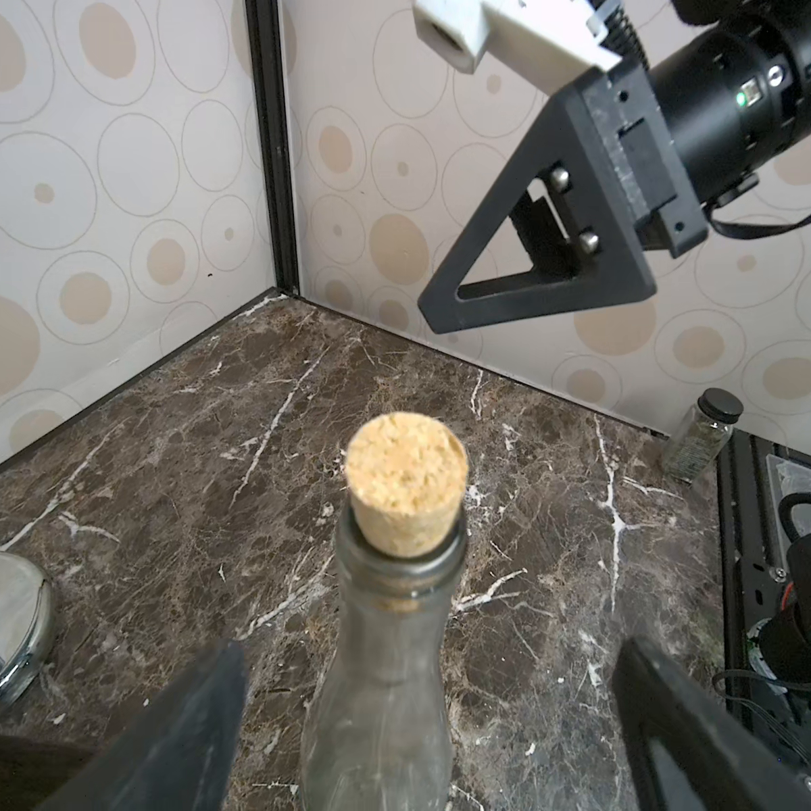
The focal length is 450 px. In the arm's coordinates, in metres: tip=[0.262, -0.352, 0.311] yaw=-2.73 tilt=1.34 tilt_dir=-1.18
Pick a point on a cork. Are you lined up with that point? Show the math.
Cork: at (408, 465)
Going straight down, the gripper lands at: (425, 672)
Error right in the picture ~ -0.008 m
Error up in the picture ~ 0.015 m
Picture right, in the arm's axes = (cos(yaw), sin(yaw)) = (cos(-2.73), sin(-2.73)) = (-0.916, -0.400)
Picture up, in the arm's axes = (-sin(yaw), cos(yaw)) = (0.400, -0.916)
Move = error right * picture right + error up * picture up = -0.008 * (-0.916, -0.400) + 0.015 * (0.400, -0.916) = (0.013, -0.011) m
New position = tip + move = (0.262, -0.352) + (0.013, -0.011) = (0.275, -0.363) m
Length of the move = sqrt(0.013**2 + (-0.011)**2) = 0.017 m
Lined up (within 0.02 m)? 0.017 < 0.02, so yes
